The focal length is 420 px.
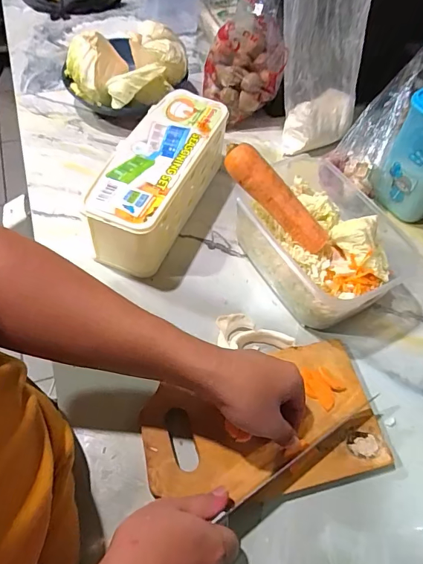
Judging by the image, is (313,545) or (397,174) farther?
(397,174)

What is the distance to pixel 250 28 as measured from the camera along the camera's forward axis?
1.931ft

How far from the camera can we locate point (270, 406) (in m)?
0.35

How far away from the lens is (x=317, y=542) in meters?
0.38

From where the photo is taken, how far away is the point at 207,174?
58.3 centimetres

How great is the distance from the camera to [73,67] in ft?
2.08

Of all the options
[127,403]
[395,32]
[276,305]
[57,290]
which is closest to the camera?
[57,290]

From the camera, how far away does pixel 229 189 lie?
59.8cm

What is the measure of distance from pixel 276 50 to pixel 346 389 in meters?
0.47

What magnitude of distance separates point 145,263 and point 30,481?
29.5 cm

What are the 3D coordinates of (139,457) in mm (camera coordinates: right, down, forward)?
(-70, 167, 401)

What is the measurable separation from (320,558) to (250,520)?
6.6 centimetres

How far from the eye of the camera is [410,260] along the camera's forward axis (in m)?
0.57

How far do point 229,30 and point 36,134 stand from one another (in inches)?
12.76

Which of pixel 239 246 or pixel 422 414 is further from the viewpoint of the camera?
pixel 239 246

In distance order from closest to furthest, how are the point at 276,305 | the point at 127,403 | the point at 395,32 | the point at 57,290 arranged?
the point at 57,290
the point at 127,403
the point at 276,305
the point at 395,32

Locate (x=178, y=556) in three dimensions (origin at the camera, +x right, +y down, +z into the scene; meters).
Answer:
(-0.024, 0.188, 0.290)

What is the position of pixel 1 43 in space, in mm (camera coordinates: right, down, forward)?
(-1040, -1178, 2041)

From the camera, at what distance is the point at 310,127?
62.6 cm

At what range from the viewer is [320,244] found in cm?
47.6

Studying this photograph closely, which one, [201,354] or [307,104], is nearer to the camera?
[201,354]

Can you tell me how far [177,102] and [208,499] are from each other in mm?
473

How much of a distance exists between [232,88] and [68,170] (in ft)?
0.90
